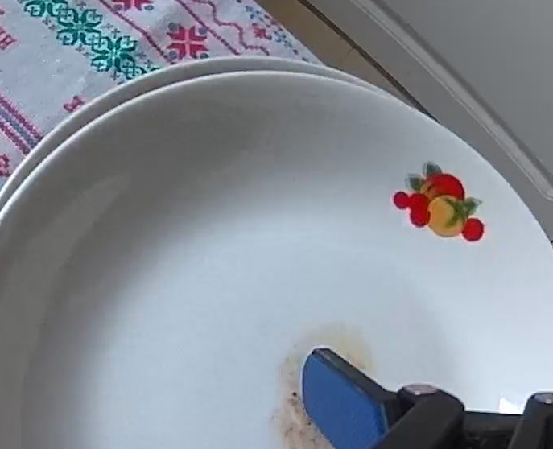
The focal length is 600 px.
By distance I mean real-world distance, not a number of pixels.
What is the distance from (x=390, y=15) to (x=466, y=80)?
136mm

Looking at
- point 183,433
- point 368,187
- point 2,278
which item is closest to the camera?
point 2,278

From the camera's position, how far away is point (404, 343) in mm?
178

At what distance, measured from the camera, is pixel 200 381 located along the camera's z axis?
156mm

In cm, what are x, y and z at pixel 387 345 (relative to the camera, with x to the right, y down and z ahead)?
(3.4, 3.6, 17.7)

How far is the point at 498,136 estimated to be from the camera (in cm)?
82.2

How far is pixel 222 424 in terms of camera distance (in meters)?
0.155

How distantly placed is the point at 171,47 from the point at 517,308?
14.8 cm

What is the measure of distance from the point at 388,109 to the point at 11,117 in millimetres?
119

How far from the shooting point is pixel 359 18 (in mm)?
816

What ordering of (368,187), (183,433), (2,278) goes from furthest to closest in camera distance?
(368,187) → (183,433) → (2,278)

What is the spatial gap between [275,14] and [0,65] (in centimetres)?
74.7

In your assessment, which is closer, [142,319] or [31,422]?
[31,422]

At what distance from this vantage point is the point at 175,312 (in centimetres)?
15.7

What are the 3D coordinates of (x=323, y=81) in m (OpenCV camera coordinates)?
(0.014, -0.038, 0.160)

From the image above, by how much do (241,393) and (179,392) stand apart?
1.7 cm

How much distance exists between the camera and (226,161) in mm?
160

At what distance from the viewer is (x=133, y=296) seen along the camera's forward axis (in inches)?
5.99

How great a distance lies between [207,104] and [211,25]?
78 millimetres

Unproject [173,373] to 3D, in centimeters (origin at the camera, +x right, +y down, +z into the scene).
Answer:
(-2.6, 3.9, 15.3)

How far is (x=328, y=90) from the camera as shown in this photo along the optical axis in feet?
0.530

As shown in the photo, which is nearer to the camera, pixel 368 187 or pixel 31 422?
pixel 31 422
